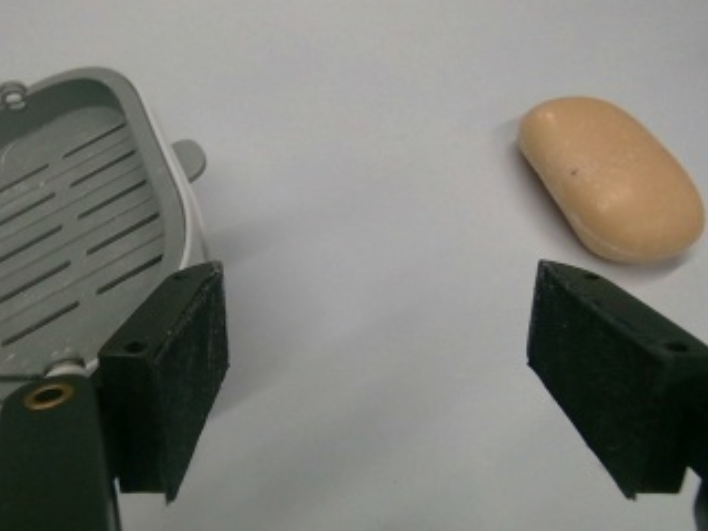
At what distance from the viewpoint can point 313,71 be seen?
0.880 ft

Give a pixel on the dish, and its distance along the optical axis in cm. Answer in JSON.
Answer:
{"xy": [25, 233], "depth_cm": 15.6}

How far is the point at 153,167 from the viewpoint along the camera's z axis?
143mm

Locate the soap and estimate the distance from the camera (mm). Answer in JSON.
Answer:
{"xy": [611, 175], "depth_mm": 196}

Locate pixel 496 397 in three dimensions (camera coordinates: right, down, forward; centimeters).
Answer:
(4.8, 4.5, 16.6)

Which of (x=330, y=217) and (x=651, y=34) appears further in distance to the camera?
(x=651, y=34)

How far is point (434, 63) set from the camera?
11.05 inches

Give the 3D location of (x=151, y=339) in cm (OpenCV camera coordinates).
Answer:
(-3.0, 1.1, 7.0)

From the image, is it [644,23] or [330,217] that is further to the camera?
[644,23]

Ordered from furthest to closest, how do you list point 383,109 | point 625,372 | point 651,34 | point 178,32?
point 651,34 → point 178,32 → point 383,109 → point 625,372

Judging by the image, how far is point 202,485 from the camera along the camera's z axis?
0.469 feet

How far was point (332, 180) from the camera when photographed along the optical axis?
22.0 centimetres

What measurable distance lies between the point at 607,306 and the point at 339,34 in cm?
26.2

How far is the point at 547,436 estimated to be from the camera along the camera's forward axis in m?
0.160

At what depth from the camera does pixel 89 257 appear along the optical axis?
5.75 inches

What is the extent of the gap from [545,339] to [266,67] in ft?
0.755

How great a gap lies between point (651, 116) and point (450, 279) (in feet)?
0.538

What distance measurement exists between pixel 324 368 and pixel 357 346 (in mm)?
15

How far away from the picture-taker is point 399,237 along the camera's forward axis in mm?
204
